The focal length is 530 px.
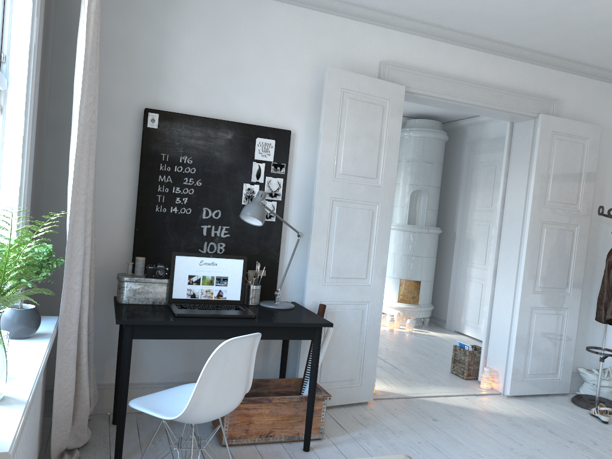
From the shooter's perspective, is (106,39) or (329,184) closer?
(106,39)

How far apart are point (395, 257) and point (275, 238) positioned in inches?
144

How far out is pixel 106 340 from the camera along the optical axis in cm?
331

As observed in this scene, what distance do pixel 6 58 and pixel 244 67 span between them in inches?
61.9

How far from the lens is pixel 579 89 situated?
14.8 ft

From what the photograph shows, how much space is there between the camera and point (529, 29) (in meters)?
3.78

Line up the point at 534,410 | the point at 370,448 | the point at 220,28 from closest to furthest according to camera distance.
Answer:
the point at 370,448 < the point at 220,28 < the point at 534,410

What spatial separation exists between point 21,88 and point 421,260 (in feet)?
17.9

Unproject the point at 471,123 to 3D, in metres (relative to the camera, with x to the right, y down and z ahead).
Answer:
(2.18, -1.52, 6.95)

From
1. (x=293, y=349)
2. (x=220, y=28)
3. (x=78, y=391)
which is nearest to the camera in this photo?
(x=78, y=391)

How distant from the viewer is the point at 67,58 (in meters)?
3.11

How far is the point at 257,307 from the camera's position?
3.26 metres

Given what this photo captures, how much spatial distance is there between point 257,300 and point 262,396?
62 centimetres

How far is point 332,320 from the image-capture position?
3.70 metres

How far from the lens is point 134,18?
322cm

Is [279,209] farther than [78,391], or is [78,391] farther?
[279,209]

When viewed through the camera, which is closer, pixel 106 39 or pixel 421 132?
pixel 106 39

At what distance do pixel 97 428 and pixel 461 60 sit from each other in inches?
141

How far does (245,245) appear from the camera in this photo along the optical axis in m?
3.52

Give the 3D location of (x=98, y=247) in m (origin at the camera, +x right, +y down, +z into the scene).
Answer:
(-1.27, 0.05, 3.25)

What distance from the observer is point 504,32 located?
153 inches

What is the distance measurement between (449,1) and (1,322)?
10.3 feet

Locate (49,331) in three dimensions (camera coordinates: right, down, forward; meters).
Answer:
(-1.10, 0.40, 2.28)
